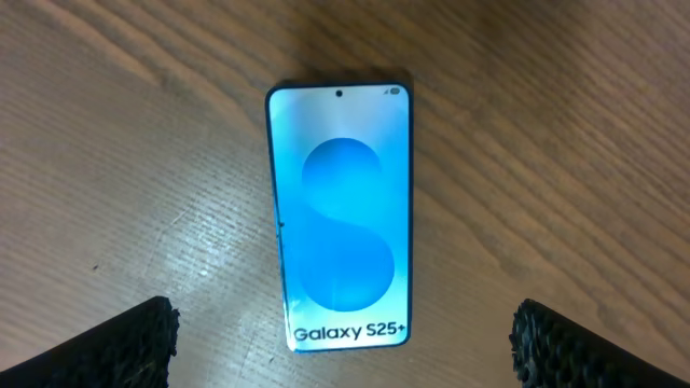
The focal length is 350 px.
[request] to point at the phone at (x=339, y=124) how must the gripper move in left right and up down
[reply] left by 0.4 centimetres / up by 2.5 centimetres
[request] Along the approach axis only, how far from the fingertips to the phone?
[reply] approx. 10.9 centimetres
